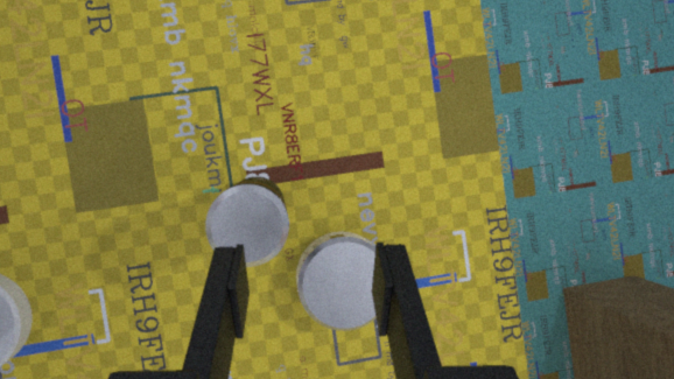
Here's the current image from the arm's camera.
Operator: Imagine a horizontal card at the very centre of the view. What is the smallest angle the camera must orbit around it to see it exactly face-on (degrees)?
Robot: 9 degrees
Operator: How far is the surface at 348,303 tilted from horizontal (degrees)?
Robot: 0 degrees
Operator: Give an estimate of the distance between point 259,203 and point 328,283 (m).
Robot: 0.14 m
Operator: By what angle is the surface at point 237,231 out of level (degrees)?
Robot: 0 degrees
